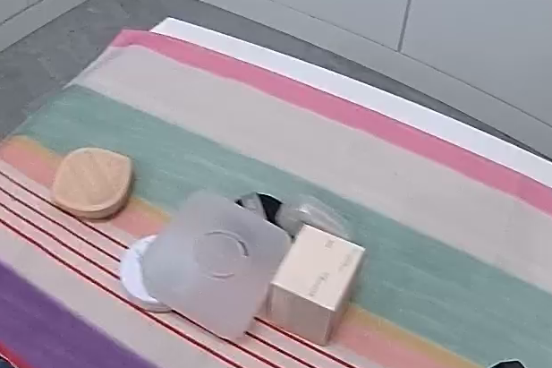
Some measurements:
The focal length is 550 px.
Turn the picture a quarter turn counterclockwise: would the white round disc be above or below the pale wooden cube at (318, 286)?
Below.
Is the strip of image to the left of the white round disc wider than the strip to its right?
No.
